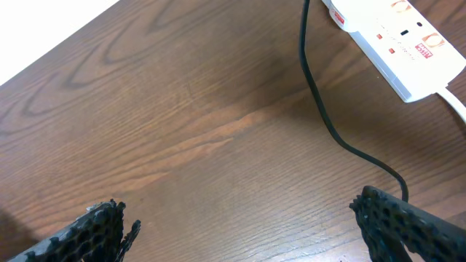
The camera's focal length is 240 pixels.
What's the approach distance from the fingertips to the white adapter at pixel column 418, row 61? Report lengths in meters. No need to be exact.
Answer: The white adapter at pixel column 418, row 61 lies ahead of the gripper tips, along the gripper axis, by 0.19 meters.
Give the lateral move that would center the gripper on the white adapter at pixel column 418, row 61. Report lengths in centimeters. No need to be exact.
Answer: Relative to the jaws, the side-to-side position of the white adapter at pixel column 418, row 61 is 20 centimeters right.
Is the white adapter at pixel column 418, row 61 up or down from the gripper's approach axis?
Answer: In the gripper's own frame, pointing straight at the white adapter at pixel column 418, row 61 requires the gripper to move up.
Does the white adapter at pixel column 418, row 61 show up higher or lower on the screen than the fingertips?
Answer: In the photo, the white adapter at pixel column 418, row 61 appears higher than the fingertips.
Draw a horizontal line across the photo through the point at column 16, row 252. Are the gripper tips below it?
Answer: No.
